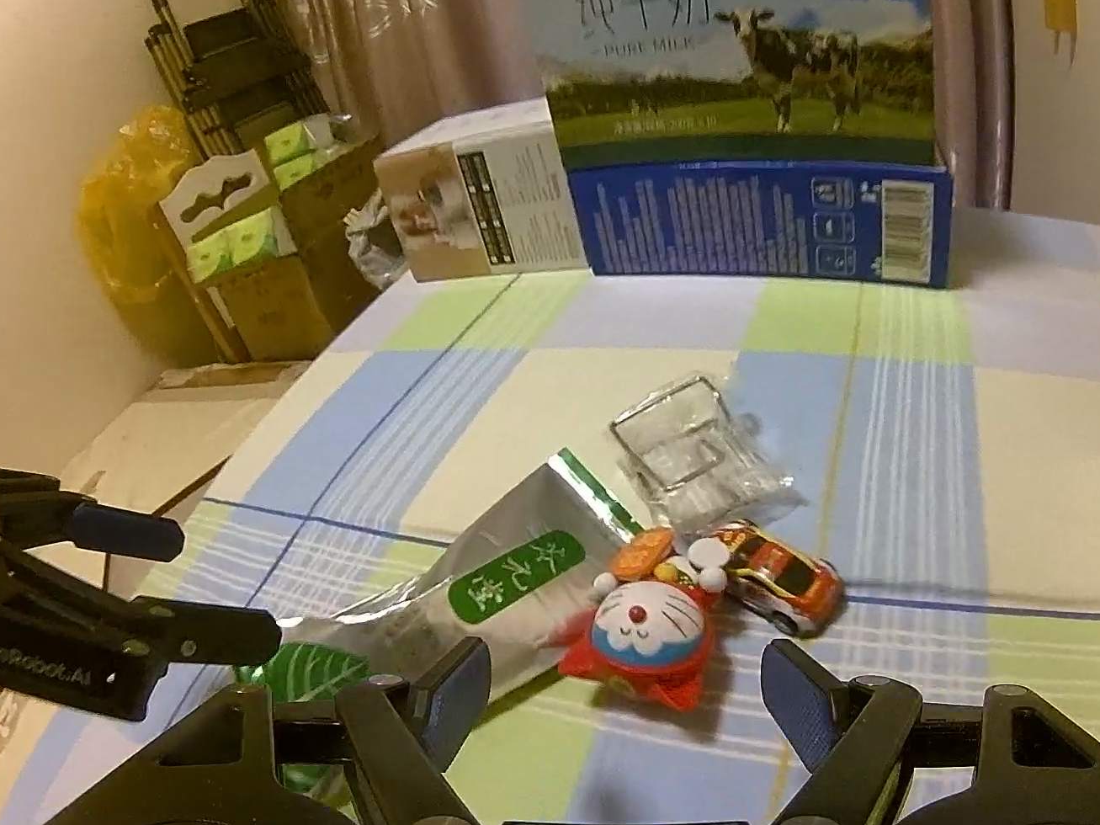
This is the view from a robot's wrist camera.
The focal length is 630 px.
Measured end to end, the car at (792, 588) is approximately 4.8 centimeters.
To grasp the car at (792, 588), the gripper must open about 3.0 centimeters.
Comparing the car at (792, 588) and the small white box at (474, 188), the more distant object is the small white box.
